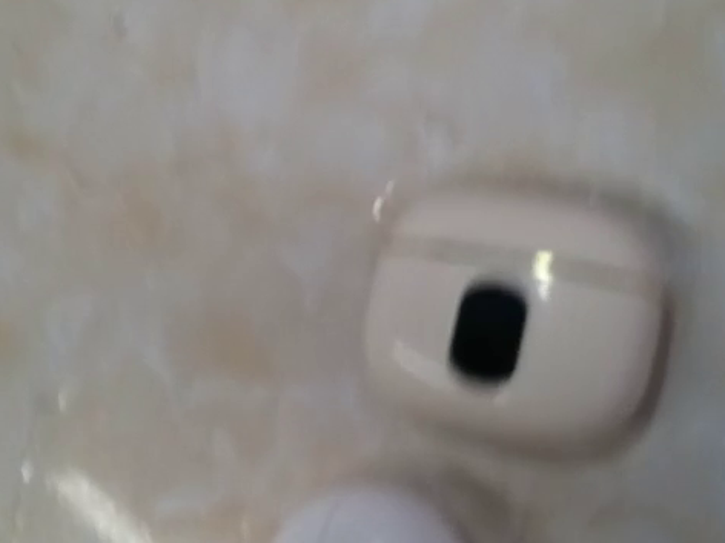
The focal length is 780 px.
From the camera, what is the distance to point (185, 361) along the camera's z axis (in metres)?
0.18

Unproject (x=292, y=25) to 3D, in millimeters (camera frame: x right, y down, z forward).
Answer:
(-18, -63, 196)

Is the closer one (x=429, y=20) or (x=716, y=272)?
(x=716, y=272)

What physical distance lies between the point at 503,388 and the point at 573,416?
0.01m

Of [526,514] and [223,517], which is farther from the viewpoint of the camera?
[223,517]

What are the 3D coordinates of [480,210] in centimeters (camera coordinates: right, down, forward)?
(2.1, -1.1, 14.2)

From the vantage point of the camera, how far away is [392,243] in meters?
0.15

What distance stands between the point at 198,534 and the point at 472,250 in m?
0.09

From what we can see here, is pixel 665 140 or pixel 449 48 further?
pixel 449 48

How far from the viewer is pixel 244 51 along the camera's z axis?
20.0 cm

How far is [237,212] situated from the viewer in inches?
7.30

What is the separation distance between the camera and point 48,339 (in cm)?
19.6

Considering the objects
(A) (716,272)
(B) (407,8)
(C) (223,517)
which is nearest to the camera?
(A) (716,272)

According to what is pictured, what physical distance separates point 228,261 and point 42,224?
6.5cm

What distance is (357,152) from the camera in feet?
0.58

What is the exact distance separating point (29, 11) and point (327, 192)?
138 mm

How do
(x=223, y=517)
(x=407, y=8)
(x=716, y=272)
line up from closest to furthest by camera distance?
(x=716, y=272), (x=223, y=517), (x=407, y=8)

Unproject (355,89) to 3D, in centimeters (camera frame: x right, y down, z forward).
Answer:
(-0.2, -4.3, 18.3)

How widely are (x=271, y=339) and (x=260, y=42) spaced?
3.13 inches

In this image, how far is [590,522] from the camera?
0.14m

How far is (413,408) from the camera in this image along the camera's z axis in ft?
0.46

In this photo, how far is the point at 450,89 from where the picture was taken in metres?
0.17

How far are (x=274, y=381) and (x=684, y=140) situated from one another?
10.0 centimetres
